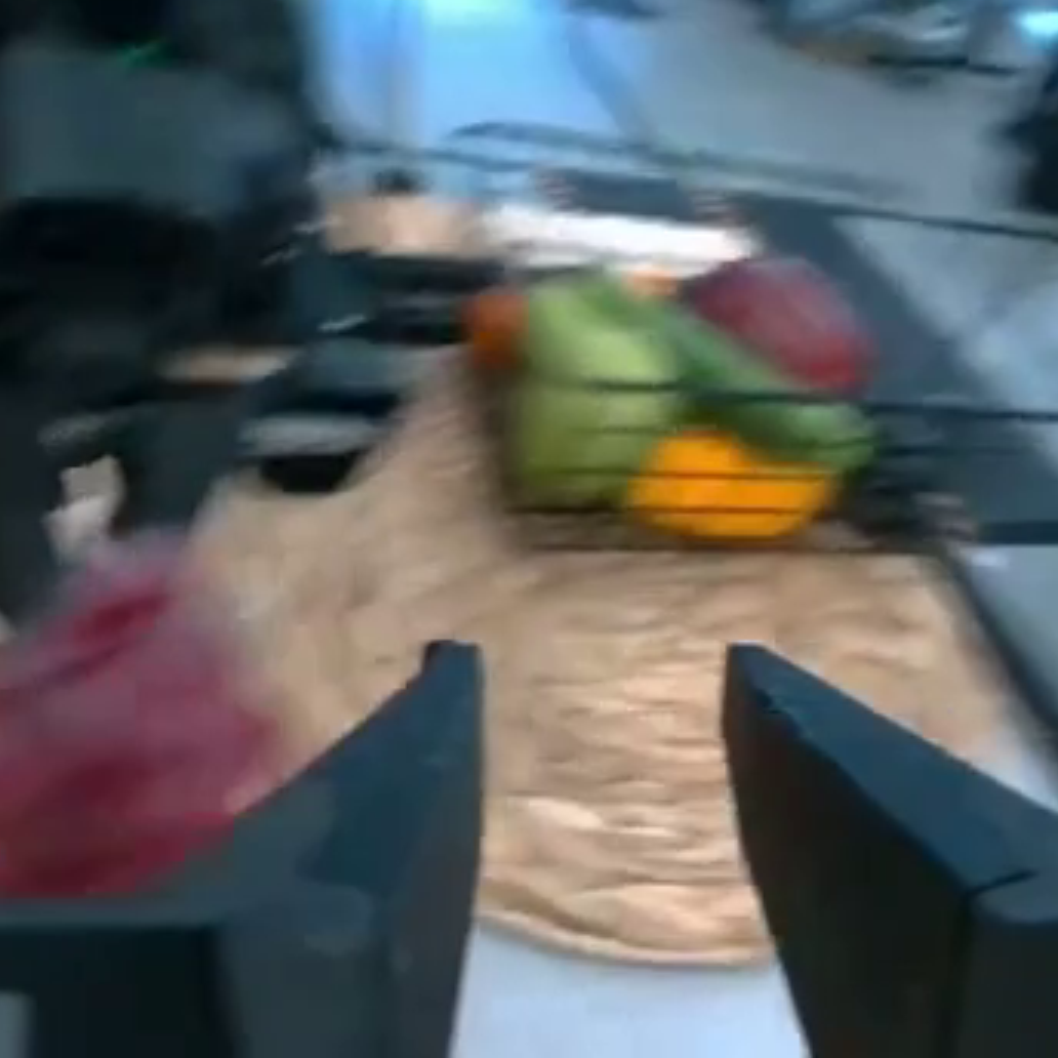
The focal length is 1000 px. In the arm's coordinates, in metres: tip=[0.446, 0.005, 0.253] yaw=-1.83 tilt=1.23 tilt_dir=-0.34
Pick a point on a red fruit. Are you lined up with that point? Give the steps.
Red fruit: at (764, 299)
Spot straight below the gripper: below the image
Error right in the image ~ 0.138 m
Error up in the image ~ 0.361 m
Image right, in the arm's axes = (cos(yaw), sin(yaw)) = (cos(-1.83), sin(-1.83)) = (-0.256, -0.967)
Image up, in the arm's axes = (-sin(yaw), cos(yaw)) = (0.967, -0.256)
Move = error right * image right + error up * image up = 0.138 * (-0.256, -0.967) + 0.361 * (0.967, -0.256) = (0.314, -0.226) m
Goal = tip + move = (0.446, 0.005) + (0.314, -0.226) = (0.760, -0.221) m
Length of the move = sqrt(0.314**2 + (-0.226)**2) = 0.387 m
Lined up (within 0.02 m)? 0.387 >= 0.02, so no
